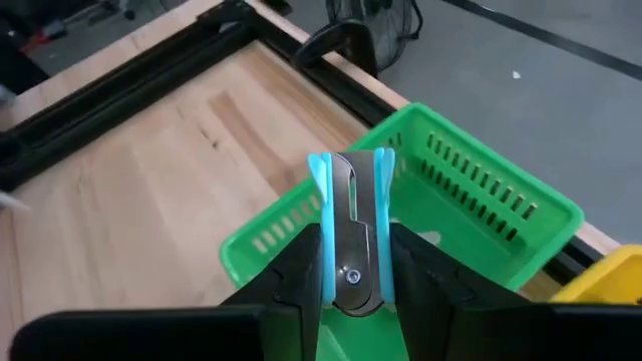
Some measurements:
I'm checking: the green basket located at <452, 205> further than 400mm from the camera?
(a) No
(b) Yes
(a)
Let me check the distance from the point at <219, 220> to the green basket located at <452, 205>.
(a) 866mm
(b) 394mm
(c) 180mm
(c)
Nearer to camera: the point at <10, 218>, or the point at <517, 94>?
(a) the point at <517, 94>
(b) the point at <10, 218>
(b)
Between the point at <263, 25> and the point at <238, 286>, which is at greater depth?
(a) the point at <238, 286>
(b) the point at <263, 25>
(b)
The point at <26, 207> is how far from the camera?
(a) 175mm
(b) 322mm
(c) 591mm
(b)
